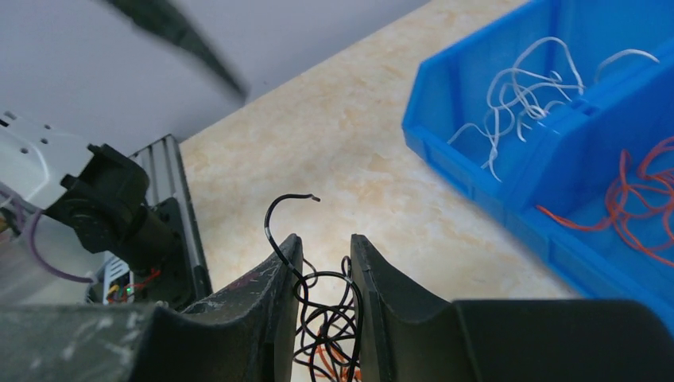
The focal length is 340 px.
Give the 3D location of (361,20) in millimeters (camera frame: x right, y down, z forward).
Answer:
(49, -356, 704)

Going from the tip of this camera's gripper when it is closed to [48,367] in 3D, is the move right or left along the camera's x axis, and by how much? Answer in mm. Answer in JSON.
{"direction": "left", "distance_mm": 21}

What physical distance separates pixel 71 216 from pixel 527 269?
1.372 feet

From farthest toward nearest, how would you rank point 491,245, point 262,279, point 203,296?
point 203,296
point 491,245
point 262,279

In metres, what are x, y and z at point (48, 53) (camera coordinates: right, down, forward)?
(-0.446, -0.215, 0.524)

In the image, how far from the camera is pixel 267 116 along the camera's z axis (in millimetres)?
597

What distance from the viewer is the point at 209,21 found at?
0.590 meters

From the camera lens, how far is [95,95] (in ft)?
1.909

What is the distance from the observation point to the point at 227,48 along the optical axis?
0.626 m

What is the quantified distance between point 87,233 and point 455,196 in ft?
1.240

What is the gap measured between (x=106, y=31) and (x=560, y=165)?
2.127 feet

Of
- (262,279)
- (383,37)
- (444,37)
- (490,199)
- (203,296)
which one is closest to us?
(262,279)

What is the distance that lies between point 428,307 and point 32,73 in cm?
70.5

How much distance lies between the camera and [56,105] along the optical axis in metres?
0.565

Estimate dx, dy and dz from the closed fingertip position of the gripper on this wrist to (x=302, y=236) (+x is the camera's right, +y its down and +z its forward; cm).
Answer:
(-3.6, 2.9, 24.5)

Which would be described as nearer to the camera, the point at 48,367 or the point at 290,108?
the point at 48,367

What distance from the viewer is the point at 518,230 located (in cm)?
27.6

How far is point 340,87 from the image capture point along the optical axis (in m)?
0.583

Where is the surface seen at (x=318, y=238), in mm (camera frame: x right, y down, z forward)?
(-21, 50, 385)

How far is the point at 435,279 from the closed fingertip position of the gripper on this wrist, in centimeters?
19.5

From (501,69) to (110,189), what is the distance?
0.433m

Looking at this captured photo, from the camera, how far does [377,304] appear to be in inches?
3.10

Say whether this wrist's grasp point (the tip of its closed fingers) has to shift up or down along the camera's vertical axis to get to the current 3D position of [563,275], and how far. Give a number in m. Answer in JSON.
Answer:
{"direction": "down", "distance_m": 0.041}

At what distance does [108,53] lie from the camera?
55.6 centimetres

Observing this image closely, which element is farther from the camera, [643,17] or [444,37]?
[444,37]

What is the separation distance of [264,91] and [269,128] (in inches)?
6.69

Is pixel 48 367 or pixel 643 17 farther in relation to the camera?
pixel 643 17
